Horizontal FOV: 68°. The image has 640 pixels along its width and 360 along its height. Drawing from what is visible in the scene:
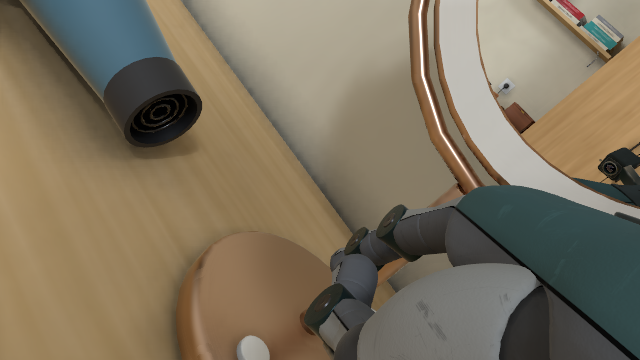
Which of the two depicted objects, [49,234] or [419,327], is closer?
[419,327]

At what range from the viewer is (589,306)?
67mm

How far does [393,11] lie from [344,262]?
1.090 feet

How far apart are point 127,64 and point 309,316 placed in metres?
0.200

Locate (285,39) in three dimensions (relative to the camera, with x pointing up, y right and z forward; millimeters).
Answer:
(148, -36, 496)

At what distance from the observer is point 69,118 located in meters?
0.295

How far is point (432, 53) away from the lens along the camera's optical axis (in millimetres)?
417

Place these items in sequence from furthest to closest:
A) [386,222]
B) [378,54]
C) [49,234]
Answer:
[378,54]
[49,234]
[386,222]

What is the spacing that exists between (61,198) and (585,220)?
0.247m

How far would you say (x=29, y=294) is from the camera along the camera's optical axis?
20.4 cm

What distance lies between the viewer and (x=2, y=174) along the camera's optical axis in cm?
23.5

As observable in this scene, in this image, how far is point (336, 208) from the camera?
47.2 cm

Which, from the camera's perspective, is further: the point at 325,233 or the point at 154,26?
the point at 325,233

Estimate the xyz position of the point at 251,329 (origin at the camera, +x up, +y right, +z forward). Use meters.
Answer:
(-0.079, -0.036, 0.248)

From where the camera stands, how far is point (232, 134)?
42.1 cm

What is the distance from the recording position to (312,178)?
19.11 inches

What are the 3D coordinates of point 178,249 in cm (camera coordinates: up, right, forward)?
(-4.2, -8.5, 28.2)

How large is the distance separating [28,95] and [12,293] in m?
0.138

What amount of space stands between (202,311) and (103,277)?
0.052 m

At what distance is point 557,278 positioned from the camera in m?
0.077

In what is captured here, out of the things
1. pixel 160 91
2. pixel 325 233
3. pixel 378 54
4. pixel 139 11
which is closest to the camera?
pixel 160 91

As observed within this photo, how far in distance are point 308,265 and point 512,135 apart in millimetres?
169

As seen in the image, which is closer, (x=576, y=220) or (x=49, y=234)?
(x=576, y=220)
